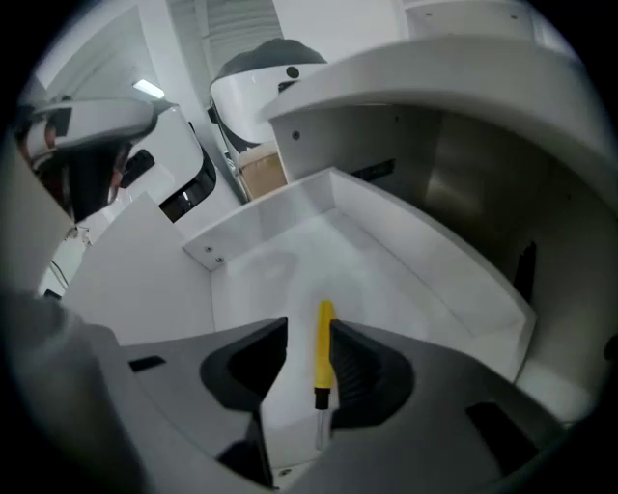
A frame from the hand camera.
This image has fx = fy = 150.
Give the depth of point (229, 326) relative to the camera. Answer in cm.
~17.6 centimeters.
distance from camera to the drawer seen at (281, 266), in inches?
~8.5 inches.
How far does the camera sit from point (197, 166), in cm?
~44.6 centimeters.
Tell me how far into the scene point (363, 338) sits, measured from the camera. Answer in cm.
~6.7 centimeters.
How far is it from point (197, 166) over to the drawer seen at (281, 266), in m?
~0.584 meters.
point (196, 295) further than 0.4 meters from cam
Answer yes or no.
No.
